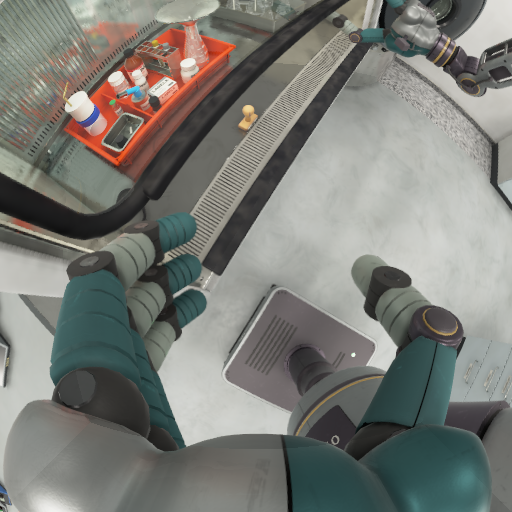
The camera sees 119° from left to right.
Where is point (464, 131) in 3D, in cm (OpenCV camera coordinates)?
(206.3, -123.2, 158.6)

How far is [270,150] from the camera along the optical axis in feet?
2.104

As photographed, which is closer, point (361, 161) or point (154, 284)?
point (154, 284)

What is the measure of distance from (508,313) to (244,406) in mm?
2555

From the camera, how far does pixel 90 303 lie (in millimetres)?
76

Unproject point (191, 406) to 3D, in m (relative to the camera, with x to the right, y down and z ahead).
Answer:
(-0.394, 0.920, 1.275)

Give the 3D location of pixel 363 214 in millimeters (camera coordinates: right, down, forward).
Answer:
(677, -261, 1434)

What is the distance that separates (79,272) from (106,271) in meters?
0.015

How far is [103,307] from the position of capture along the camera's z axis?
77 millimetres

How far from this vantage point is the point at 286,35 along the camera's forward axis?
30.1cm

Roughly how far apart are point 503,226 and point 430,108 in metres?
1.341

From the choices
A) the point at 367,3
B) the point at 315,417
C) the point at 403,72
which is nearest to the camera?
the point at 315,417

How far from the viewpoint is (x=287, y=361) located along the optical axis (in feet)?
3.453

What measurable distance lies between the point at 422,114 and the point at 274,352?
2233mm

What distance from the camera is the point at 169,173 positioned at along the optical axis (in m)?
0.273

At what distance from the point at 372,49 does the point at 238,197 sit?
4.991 feet

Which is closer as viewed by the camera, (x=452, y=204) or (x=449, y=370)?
(x=449, y=370)

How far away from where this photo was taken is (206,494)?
0.023 metres

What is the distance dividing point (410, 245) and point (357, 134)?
85.4cm

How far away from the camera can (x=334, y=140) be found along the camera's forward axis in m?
1.476

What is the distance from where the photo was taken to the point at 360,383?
0.446 meters

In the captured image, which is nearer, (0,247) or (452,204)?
(0,247)

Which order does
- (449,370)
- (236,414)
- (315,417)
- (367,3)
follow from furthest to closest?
1. (236,414)
2. (367,3)
3. (315,417)
4. (449,370)
